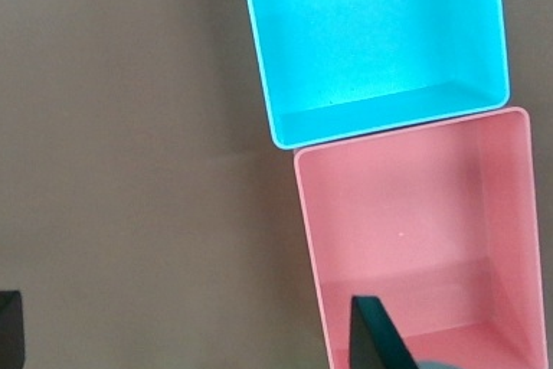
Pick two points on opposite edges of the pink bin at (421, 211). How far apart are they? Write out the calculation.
Physical size ≈ 25.6 cm
Edges: (316, 281), (537, 241)
Apparent size = √((537 - 316)² + (281 - 241)²) = 225 px
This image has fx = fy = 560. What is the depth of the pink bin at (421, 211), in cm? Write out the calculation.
Depth = focal length × physical size / apparent size = 560 × 25.6 / 225 = 63.7 cm
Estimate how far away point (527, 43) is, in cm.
64.3
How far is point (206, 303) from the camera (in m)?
0.70
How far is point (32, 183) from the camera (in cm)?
66.5
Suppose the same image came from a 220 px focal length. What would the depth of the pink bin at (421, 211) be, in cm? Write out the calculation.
Depth = focal length × physical size / apparent size = 220 × 25.6 / 225 = 25.0 cm
